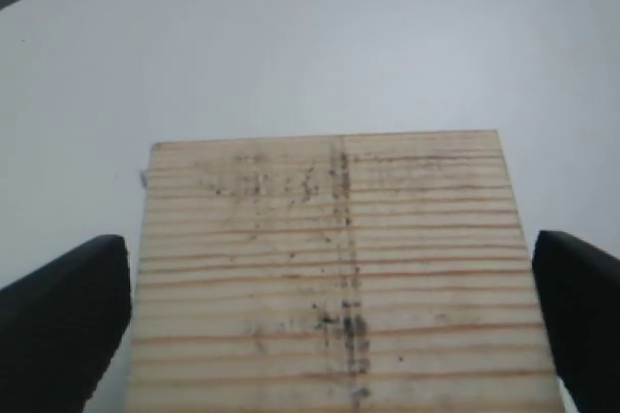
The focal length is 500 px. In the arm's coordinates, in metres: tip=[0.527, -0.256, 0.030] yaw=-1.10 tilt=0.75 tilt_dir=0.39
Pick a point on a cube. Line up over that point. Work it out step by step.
Cube: at (327, 271)
Spot straight below the gripper: (332, 289)
Offset right in the image ≈ -0.003 m
Offset up in the image ≈ 0.000 m
Image right, in the arm's axes = (cos(yaw), sin(yaw)) = (cos(-1.10), sin(-1.10)) = (0.454, -0.891)
Image up, in the arm's axes = (-sin(yaw), cos(yaw)) = (0.891, 0.454)
Move = offset right × image right + offset up × image up = -0.003 × (0.454, -0.891) + 0.000 × (0.891, 0.454) = (-0.001, 0.003) m
Target = tip + move = (0.527, -0.256) + (-0.001, 0.003) = (0.526, -0.253) m
Distance to move = √((-0.001)² + 0.003²) = 0.003 m
Lined up before the move (within 0.02 m)? 0.003 < 0.02, so yes
